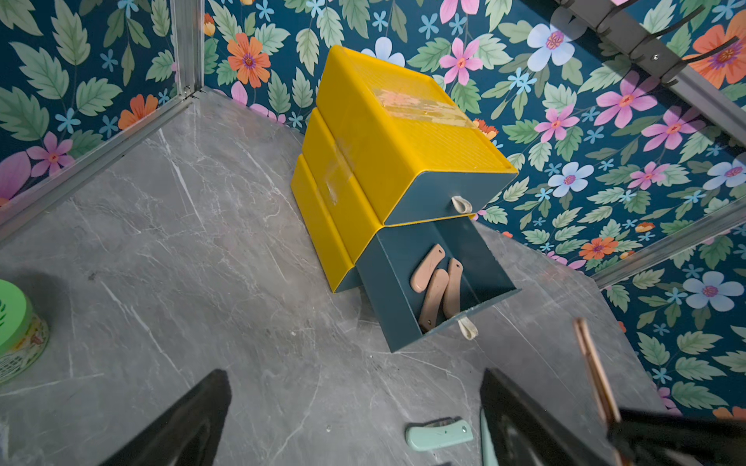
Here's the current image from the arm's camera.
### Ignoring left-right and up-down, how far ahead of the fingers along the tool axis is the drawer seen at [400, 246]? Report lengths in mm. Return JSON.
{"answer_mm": 262}

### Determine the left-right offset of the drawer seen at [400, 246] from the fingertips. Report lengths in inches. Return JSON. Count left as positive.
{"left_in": -2.2}

